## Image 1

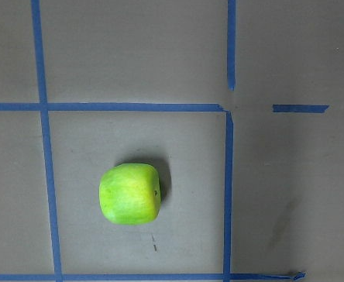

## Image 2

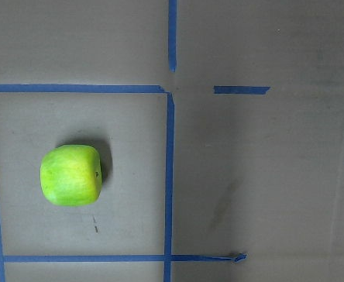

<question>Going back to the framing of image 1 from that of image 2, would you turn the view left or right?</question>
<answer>left</answer>
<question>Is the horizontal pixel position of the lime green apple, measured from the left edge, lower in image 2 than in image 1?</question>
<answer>yes</answer>
